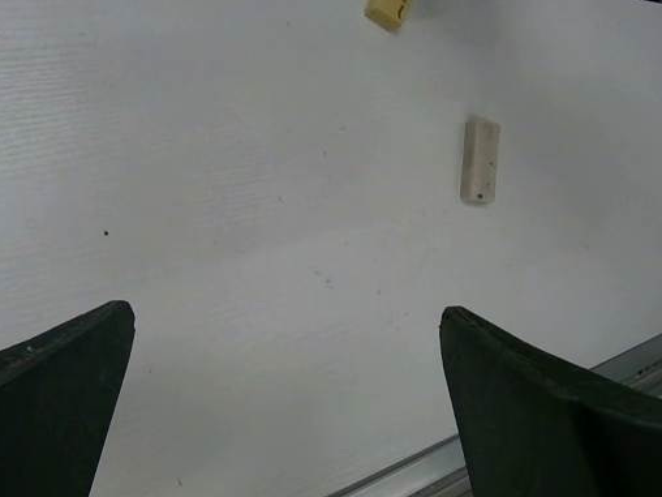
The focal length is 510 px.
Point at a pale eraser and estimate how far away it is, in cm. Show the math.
Position in the image: (482, 131)
Opposite edges: (476, 202), (484, 119)
Apparent size = sqrt((484 - 476)**2 + (202 - 119)**2) = 83 px
Physical size ~ 5.5 cm
Depth = focal length * physical size / apparent size = 510 * 5.5 / 83 = 33.8 cm
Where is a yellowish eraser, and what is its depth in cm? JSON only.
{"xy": [390, 0], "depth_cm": 30.1}
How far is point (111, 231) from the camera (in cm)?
24.4
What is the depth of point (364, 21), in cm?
30.5
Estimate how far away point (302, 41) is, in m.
0.288
